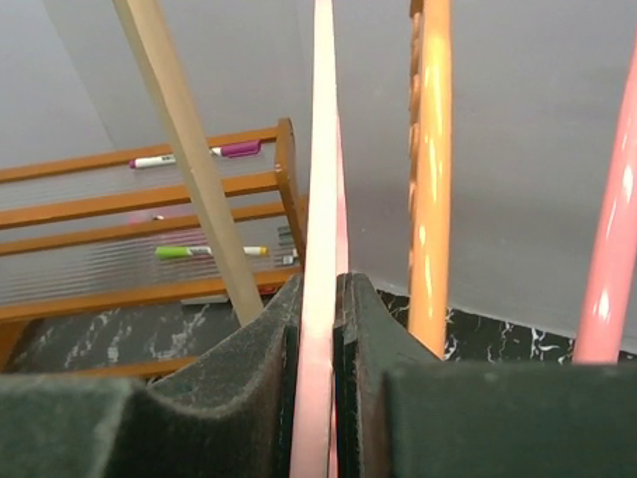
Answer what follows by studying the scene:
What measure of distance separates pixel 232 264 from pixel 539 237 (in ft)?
1.215

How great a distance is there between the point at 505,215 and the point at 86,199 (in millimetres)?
454

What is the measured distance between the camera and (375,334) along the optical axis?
0.097 meters

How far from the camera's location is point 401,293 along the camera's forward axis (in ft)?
2.586

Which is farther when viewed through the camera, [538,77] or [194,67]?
[194,67]

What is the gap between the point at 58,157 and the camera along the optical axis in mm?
876

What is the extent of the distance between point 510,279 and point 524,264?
3.5 cm

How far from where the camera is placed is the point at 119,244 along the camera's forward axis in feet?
2.405

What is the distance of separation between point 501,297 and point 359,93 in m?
0.323

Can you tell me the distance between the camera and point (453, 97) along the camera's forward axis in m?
0.571

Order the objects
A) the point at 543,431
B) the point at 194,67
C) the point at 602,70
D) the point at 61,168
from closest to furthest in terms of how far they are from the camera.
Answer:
the point at 543,431
the point at 602,70
the point at 61,168
the point at 194,67

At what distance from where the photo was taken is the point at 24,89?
80.4 cm

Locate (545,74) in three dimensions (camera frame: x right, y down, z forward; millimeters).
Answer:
(217, -157, 508)

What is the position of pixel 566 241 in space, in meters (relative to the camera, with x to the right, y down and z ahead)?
(0.283, 0.003, 0.611)

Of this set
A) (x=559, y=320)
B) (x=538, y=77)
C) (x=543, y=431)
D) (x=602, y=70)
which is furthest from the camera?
(x=559, y=320)

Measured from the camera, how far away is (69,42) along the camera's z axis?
829mm

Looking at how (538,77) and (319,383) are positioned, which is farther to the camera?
(538,77)

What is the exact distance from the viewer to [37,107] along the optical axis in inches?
32.53

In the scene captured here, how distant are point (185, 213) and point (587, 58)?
1.713 ft

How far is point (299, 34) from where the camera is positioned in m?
0.622

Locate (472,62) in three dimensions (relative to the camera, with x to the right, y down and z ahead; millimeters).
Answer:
(154, -177, 538)

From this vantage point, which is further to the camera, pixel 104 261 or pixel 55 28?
pixel 55 28

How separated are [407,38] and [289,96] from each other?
183 millimetres
